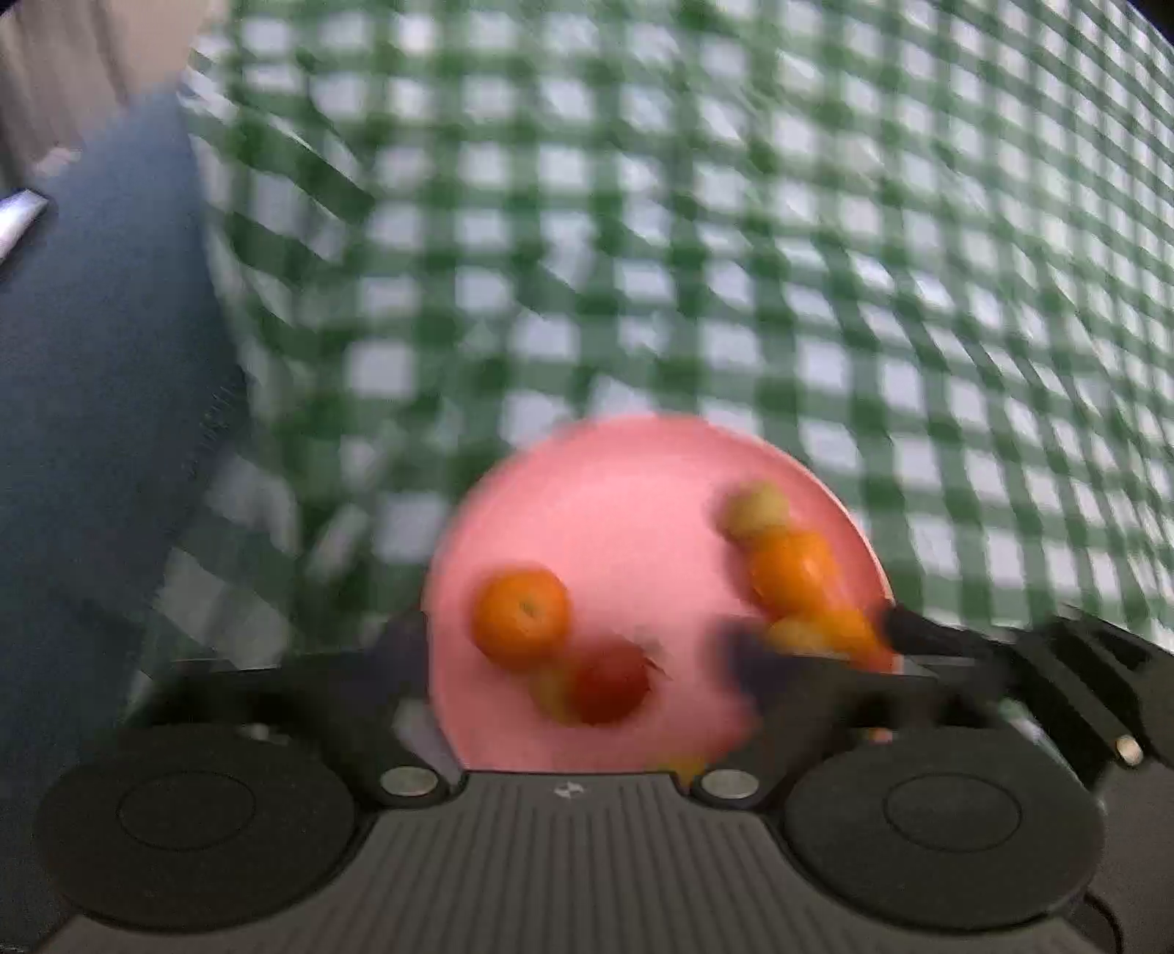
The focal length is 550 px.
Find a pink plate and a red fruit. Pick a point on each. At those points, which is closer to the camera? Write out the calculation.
Pink plate: at (613, 505), depth: about 24.1 cm
Red fruit: at (609, 684), depth: about 18.7 cm
Depths: 18.7 < 24.1
Closer: red fruit
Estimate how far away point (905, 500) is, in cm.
26.2
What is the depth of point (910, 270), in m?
0.35
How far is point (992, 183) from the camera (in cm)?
32.5
